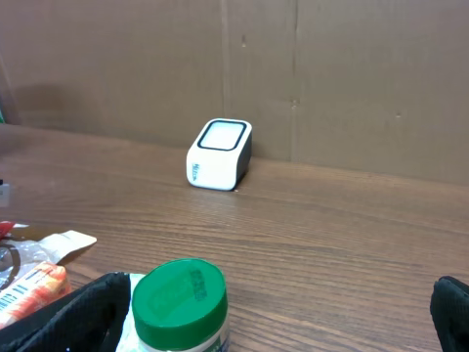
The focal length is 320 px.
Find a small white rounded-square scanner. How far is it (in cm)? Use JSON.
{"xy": [220, 152], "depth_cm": 52.4}
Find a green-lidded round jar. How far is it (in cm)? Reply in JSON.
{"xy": [179, 296], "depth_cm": 22.3}
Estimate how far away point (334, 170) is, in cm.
61.9
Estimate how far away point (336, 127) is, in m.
0.598
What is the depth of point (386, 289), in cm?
34.2
